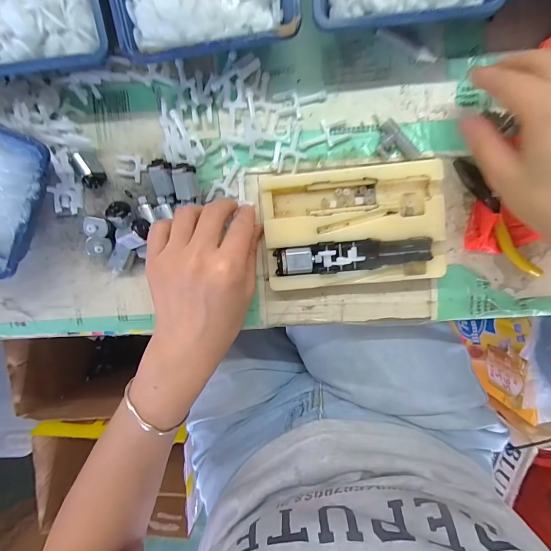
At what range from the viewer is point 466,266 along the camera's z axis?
270 millimetres

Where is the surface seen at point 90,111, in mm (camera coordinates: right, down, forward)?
(-153, -136, 266)

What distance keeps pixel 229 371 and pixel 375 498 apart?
201 mm

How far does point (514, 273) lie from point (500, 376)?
485 mm

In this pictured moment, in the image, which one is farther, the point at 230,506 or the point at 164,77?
the point at 230,506

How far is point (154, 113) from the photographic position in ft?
0.875

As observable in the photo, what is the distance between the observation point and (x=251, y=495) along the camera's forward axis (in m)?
0.287

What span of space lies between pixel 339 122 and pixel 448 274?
154 mm

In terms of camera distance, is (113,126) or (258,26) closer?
(258,26)

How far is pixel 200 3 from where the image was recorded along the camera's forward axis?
21.0 cm

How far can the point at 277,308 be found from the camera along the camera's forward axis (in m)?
0.281

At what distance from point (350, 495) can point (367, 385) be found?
10.5 centimetres

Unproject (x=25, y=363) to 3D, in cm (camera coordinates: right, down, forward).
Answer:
(-49.1, 17.3, 63.1)

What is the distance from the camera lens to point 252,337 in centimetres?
39.3

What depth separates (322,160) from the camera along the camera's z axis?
0.262m

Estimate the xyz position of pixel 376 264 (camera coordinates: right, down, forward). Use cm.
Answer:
(7.9, -0.9, 25.2)

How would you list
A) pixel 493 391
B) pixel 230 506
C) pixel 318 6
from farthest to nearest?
pixel 493 391, pixel 230 506, pixel 318 6

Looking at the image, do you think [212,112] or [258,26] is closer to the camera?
[258,26]

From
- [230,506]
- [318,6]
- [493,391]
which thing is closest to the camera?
[318,6]

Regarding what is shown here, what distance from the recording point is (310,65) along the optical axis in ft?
0.839

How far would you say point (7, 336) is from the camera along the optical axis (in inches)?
11.61

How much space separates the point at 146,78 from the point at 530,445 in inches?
31.51

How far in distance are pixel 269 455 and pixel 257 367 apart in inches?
4.04
